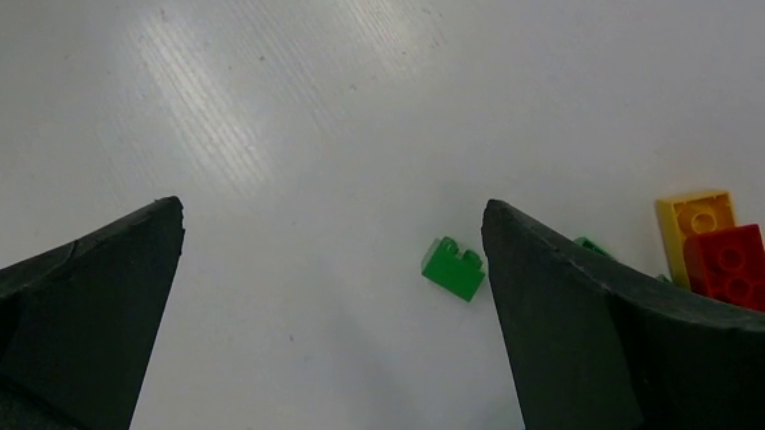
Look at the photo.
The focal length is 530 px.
<question>With x counting up from the image's left edge, would assigning the green lego at (455, 272)'s x to the red-on-yellow lego at (704, 212) by mistake give an x that is too small or too large?
[1] too large
[2] too small</question>
<answer>[2]</answer>
<question>To line the green lego at (455, 272) up vertically with the red-on-yellow lego at (704, 212) in the picture, must the green lego at (455, 272) slide to the left?
[1] no
[2] yes</question>
<answer>[1]</answer>
